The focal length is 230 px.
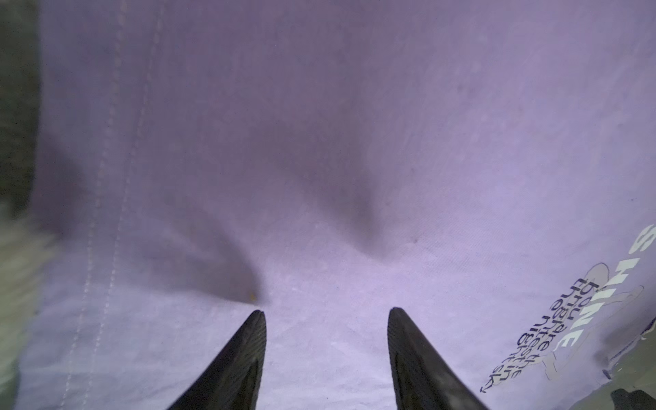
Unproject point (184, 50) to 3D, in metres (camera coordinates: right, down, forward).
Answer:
(-0.038, -0.036, 0.061)

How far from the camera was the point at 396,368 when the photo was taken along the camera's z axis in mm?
86

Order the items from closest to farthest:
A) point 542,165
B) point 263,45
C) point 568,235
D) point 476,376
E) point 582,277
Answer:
point 263,45 → point 542,165 → point 568,235 → point 582,277 → point 476,376

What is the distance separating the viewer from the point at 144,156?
6.8cm

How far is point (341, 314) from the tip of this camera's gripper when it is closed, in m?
0.03

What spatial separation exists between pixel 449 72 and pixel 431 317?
0.13 metres

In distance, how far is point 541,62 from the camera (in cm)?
9.1

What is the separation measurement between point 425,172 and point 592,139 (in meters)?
0.10

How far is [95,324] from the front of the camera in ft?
0.28

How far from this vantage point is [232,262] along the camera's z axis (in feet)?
0.30

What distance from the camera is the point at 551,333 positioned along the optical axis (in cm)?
21.9

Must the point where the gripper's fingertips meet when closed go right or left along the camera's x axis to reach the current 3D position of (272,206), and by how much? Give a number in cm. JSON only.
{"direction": "left", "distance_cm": 2.0}

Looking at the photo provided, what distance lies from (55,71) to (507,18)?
136 mm

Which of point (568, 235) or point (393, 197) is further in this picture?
point (568, 235)

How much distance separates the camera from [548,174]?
0.391ft

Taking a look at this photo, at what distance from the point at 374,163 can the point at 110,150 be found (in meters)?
0.08

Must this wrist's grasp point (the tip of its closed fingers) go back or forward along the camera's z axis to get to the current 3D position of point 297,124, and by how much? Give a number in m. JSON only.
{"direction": "back", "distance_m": 0.018}

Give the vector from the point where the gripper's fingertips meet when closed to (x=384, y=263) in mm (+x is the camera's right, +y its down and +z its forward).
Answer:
(29, -19, 21)

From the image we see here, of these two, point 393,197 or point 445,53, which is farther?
point 393,197

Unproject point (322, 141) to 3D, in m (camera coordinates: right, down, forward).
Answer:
(-0.002, -0.018, 0.081)

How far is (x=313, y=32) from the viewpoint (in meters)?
0.07

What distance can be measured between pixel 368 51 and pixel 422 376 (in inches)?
3.59

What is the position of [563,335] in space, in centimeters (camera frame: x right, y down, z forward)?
(23.6, 13.2, 23.0)

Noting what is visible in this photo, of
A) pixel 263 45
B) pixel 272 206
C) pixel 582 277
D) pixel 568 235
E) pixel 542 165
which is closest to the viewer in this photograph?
pixel 263 45

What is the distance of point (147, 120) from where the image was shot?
65mm

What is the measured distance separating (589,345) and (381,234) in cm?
35.4
